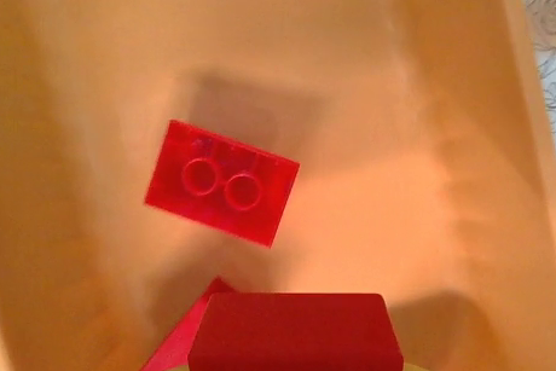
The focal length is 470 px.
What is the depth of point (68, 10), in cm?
17.9
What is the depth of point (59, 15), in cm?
17.9
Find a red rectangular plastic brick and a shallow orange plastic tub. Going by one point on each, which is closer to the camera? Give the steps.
Red rectangular plastic brick: pixel (215, 180), depth ≈ 16.4 cm
Shallow orange plastic tub: pixel (360, 50), depth ≈ 18.4 cm
Compare the depths: 16.4 < 18.4
Closer: red rectangular plastic brick
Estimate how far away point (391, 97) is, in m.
0.18
